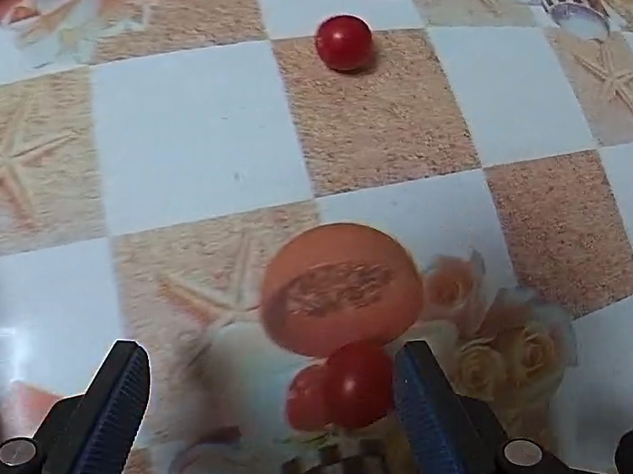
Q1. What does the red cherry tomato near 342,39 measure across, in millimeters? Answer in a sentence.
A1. That'd be about 21 mm.

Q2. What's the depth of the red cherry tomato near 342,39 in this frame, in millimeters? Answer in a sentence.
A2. The depth is 170 mm.

